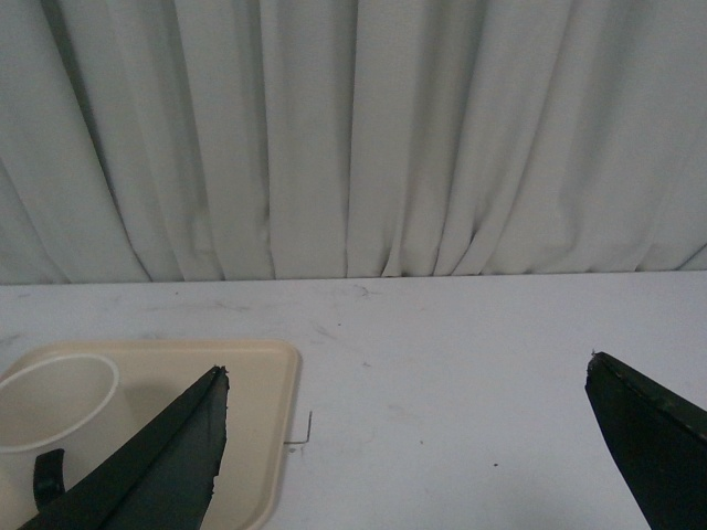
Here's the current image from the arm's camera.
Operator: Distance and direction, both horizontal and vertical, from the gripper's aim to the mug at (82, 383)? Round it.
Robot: The offset is 24 cm left and 20 cm down.
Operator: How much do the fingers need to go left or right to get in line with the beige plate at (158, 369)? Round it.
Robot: 22 cm left or so.
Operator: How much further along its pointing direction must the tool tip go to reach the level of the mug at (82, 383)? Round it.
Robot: Around 19 cm forward.
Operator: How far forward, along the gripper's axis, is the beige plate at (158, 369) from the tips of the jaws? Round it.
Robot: 28 cm.
